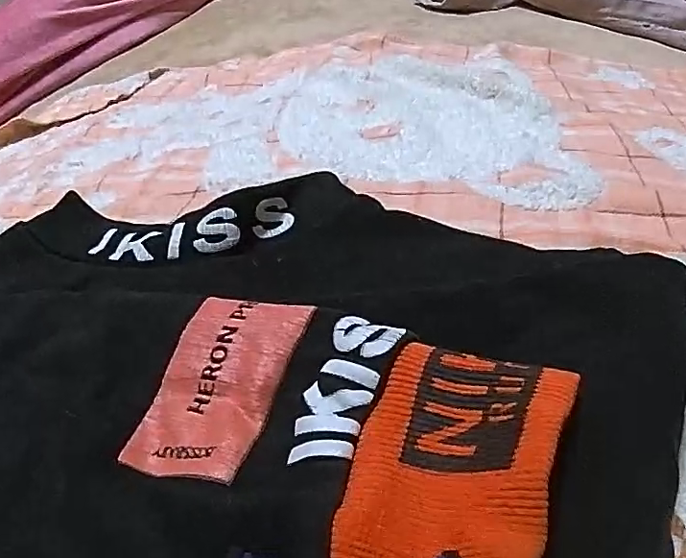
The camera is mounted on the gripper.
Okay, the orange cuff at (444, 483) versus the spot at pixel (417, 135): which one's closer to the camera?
the orange cuff at (444, 483)
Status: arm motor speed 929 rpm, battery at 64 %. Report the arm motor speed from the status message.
The arm motor speed is 929 rpm.
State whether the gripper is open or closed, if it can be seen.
No gripper is visible
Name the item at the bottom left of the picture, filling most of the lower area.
It is a black garment with white lettering on its collar.
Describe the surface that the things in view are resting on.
A peach and white patterned fabric cover
